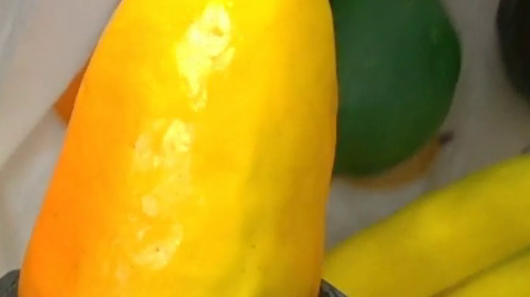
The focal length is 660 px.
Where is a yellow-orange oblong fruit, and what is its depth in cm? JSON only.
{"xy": [180, 182], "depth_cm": 10.0}
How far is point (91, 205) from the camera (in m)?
0.105
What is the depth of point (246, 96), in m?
0.101
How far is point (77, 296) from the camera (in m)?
0.104
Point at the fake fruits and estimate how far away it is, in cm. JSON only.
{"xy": [392, 68], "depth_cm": 24.0}
